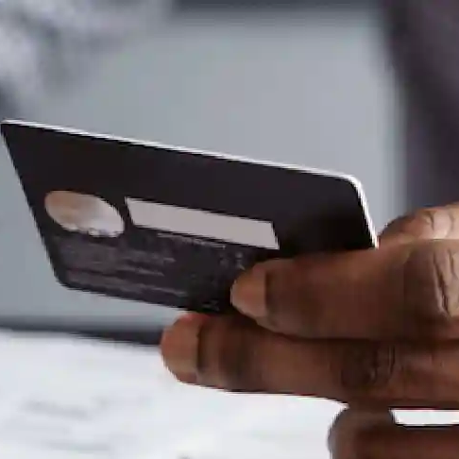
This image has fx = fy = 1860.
Q1. How far from the camera would you say the black credit card located at column 174, row 215 is (centimeters)?
A1. 43.3 cm

Q2. Measure the black credit card located at column 174, row 215 for me, longest side. Answer in centimeters.
A2. 8.2 cm

